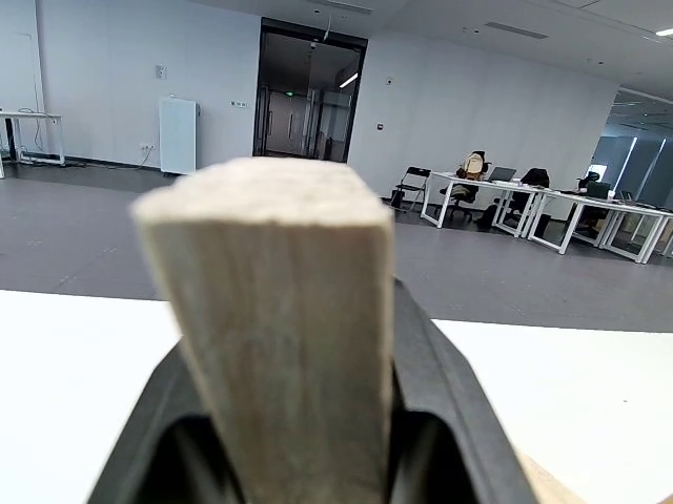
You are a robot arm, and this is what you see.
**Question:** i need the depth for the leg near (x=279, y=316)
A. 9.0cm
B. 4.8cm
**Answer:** B

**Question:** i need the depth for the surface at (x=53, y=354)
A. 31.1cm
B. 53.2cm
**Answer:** A

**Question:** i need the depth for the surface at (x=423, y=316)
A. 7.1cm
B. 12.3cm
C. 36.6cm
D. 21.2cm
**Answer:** A

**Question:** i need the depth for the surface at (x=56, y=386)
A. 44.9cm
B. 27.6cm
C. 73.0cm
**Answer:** B

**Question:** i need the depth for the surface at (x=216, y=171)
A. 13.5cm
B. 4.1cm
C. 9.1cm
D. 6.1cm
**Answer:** D

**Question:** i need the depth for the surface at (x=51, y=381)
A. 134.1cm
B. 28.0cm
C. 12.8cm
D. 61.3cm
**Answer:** B

